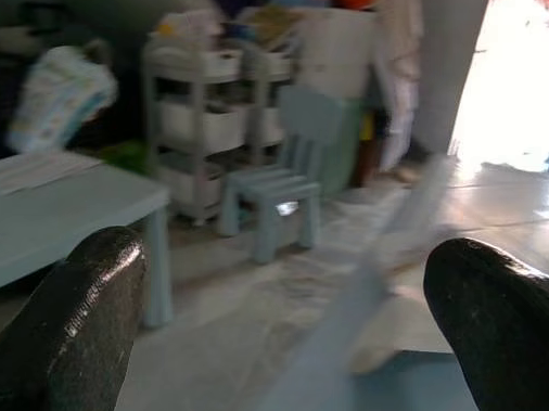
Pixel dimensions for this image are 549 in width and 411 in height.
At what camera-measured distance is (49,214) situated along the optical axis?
958 mm

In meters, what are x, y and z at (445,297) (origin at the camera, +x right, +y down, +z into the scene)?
(0.037, 0.020, 0.097)

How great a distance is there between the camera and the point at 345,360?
253 mm

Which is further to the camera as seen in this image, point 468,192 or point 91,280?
point 468,192

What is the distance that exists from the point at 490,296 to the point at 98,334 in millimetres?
69

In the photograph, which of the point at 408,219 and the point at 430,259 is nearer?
the point at 430,259

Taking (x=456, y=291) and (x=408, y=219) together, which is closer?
(x=456, y=291)

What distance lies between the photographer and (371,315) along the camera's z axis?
29.7cm

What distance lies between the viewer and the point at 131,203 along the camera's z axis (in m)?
1.040

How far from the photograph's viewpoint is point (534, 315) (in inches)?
2.81

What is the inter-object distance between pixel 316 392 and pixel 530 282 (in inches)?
6.89

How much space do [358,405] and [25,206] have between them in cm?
97.4

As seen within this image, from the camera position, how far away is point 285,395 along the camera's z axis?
0.225m

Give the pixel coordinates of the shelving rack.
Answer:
(224,118)

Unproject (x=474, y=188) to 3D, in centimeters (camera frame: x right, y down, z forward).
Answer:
(26.5, -2.3, 59.5)

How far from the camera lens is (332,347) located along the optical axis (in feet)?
0.860

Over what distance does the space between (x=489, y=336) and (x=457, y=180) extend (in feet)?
1.895

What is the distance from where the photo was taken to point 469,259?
9.0cm
